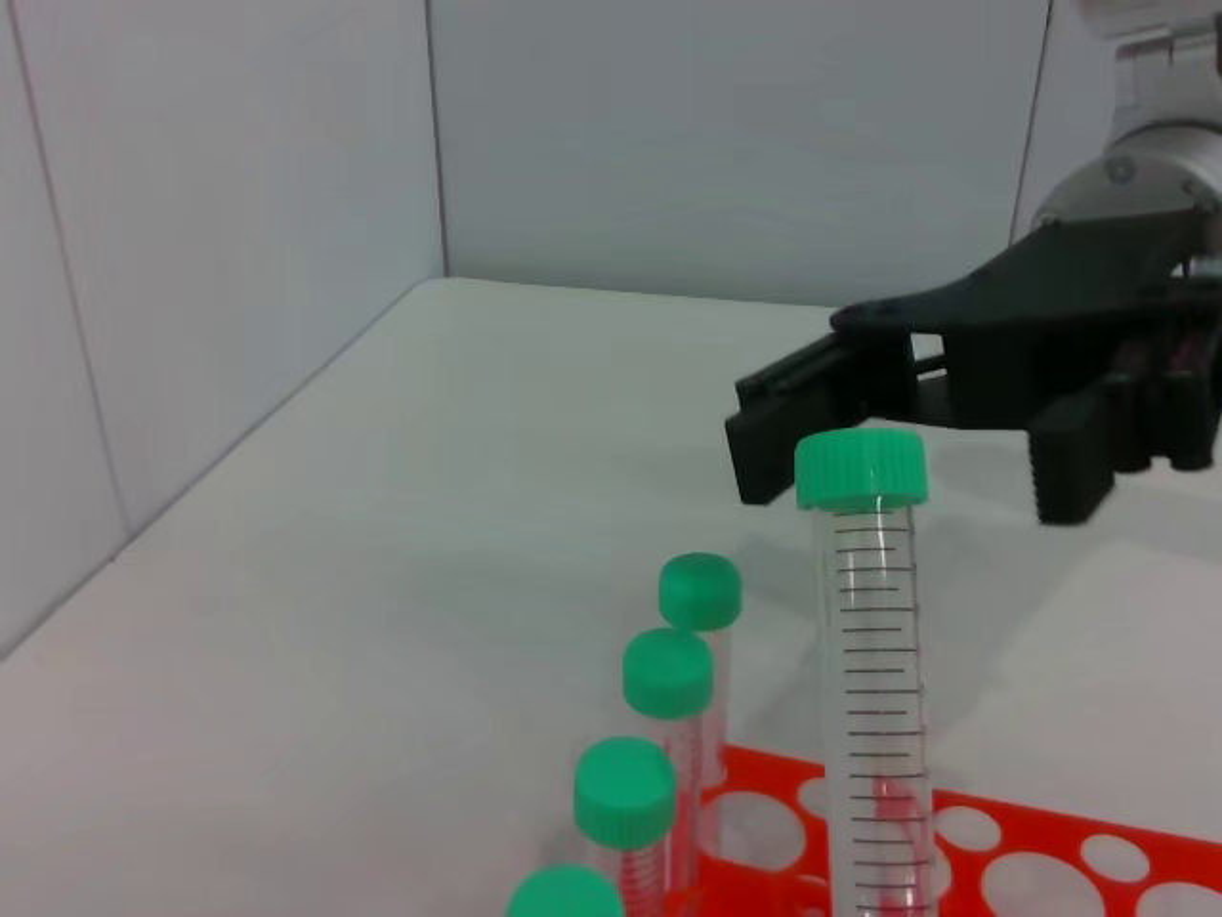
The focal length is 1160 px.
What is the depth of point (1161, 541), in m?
0.530
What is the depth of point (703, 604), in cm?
29.1
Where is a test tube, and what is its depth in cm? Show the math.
Location: (625, 774)
Opposite edges: (577, 827), (671, 827)
Apparent size = 671 − 577 = 94 px
Physical size ≈ 1.9 cm
Depth = focal length × physical size ÷ apparent size = 1160 × 1.9 ÷ 94 = 23.4 cm
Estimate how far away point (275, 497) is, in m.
0.555
